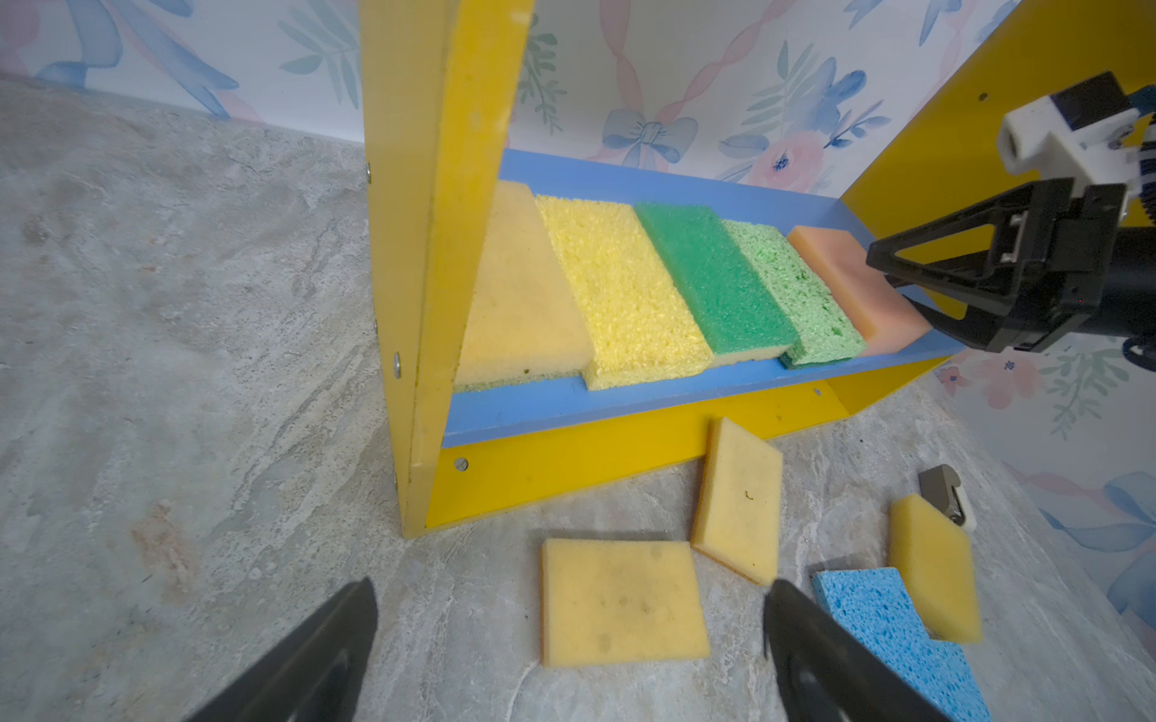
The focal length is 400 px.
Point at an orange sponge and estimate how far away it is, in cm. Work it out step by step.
Position in the image: (857, 287)
Edges: (796, 227), (902, 349)
Size in pixels = sqrt((902 - 796)^2 + (349 - 227)^2) = 162 px
Actual size: about 11.8 cm
Depth = focal length * actual size / size in pixels = 400 * 11.8 / 162 = 29.1 cm
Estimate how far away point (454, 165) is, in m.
0.07
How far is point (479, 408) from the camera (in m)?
0.17
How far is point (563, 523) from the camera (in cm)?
30.8
